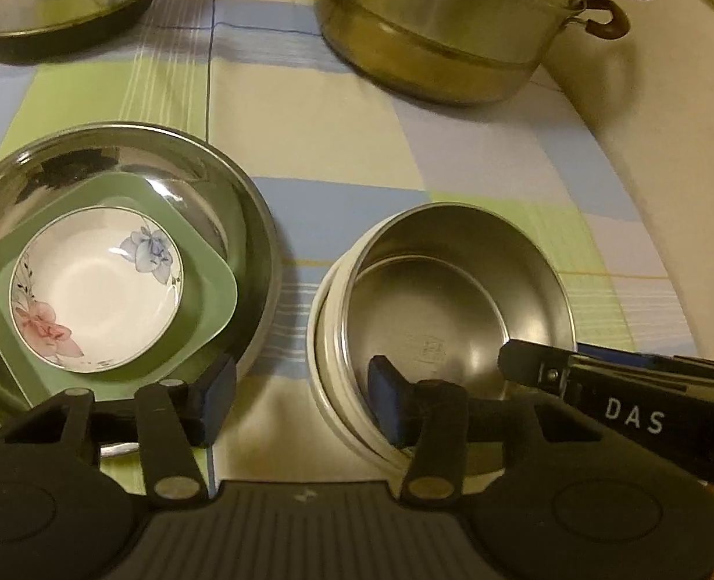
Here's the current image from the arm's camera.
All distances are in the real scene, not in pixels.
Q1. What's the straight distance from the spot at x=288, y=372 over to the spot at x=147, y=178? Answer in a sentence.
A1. The spot at x=147, y=178 lies at a distance from the spot at x=288, y=372 of about 15.0 cm.

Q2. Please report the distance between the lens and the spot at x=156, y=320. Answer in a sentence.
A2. The range from the camera to the spot at x=156, y=320 is 20.9 cm.

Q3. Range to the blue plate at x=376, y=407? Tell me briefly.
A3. There isn't a blue plate in this view.

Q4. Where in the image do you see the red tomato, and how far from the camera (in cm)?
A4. I don't see a red tomato.

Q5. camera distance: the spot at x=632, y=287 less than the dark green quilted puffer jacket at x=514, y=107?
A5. I can't answer that: there isn't a dark green quilted puffer jacket in the photo.

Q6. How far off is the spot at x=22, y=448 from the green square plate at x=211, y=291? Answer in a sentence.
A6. The estimated distance from the spot at x=22, y=448 to the green square plate at x=211, y=291 is 18.3 cm.

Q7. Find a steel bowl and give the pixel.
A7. x=455, y=291

